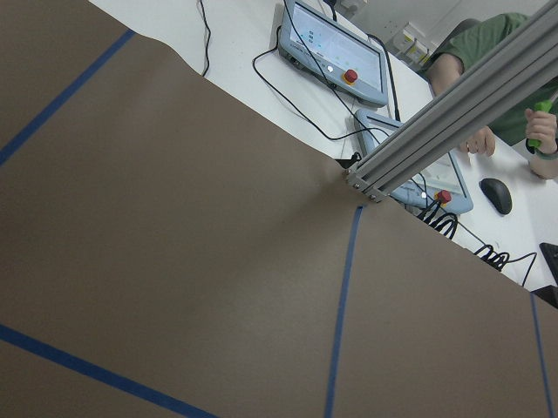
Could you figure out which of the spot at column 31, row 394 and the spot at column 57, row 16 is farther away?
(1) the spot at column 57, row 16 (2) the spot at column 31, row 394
1
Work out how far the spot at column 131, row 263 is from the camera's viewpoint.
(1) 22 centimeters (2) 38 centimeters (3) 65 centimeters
2
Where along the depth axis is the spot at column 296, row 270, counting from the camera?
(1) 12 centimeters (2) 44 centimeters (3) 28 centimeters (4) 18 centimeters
2
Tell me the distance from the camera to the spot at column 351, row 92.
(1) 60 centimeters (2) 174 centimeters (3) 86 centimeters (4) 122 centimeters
3
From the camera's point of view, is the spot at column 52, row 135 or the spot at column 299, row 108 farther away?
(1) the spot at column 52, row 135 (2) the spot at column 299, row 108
2
